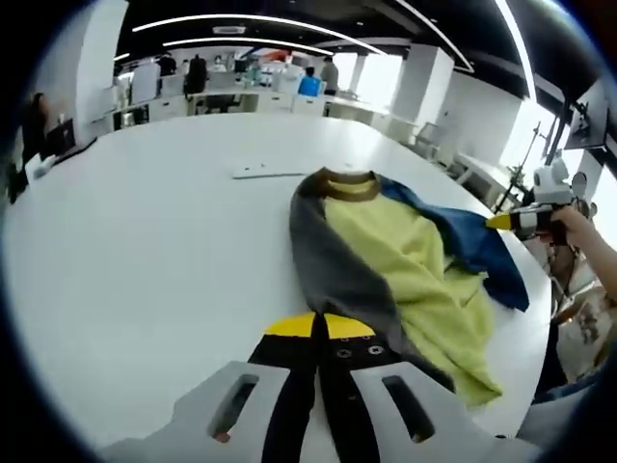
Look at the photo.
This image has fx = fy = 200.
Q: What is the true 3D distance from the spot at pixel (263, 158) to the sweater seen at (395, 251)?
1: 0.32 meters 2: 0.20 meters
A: 1
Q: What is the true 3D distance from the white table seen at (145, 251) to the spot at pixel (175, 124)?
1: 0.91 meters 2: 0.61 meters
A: 2
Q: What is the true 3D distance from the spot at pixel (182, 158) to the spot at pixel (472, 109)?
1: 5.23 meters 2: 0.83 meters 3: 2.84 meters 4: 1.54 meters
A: 1
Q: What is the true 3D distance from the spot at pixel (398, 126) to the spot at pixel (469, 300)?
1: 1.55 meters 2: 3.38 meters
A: 2
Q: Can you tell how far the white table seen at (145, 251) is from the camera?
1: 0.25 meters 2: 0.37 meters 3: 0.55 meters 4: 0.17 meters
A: 4
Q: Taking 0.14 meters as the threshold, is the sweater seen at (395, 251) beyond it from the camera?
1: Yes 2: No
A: 1
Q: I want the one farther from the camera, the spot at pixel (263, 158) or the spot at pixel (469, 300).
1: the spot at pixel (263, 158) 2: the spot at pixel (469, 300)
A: 1
